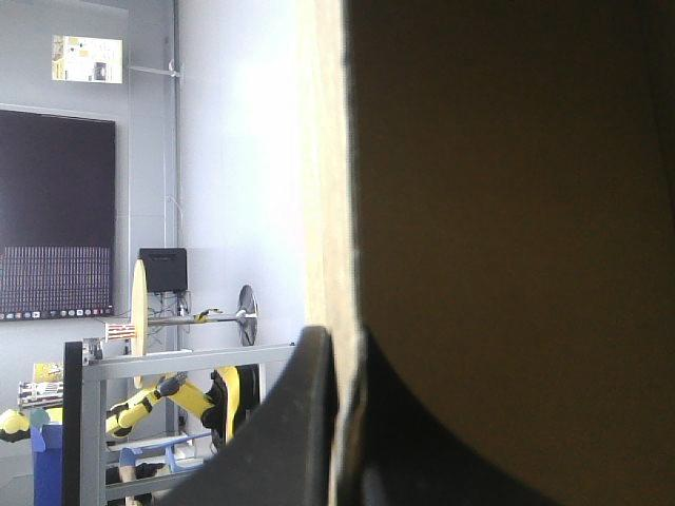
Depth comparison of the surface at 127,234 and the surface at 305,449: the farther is the surface at 127,234.
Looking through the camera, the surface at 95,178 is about 5.56 meters away.
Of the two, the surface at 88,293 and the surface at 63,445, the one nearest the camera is the surface at 63,445.
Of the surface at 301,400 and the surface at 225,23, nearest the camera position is the surface at 301,400.
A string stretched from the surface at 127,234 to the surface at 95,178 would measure 0.67 meters.
